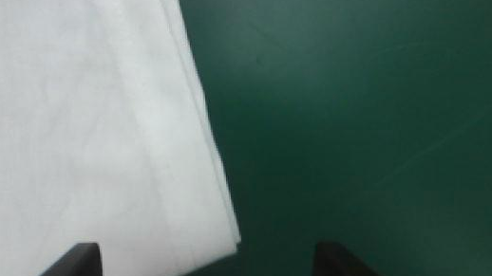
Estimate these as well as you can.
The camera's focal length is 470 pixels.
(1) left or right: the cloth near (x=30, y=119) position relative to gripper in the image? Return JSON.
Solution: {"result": "left"}
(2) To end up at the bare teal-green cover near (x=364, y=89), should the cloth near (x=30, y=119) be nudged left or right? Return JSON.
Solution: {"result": "right"}
